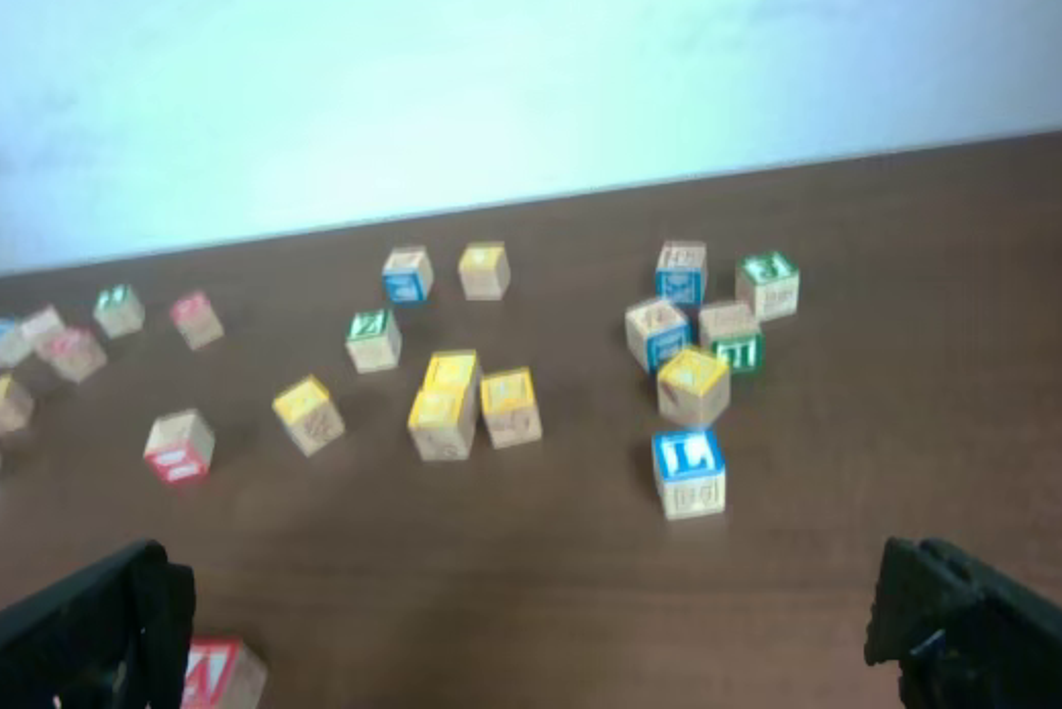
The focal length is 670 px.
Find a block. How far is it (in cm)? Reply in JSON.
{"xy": [689, 454], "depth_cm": 33.2}
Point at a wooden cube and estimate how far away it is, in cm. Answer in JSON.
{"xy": [511, 413], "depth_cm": 39.3}
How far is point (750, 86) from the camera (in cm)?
56.9
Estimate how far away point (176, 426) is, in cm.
44.0
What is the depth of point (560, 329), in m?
0.48
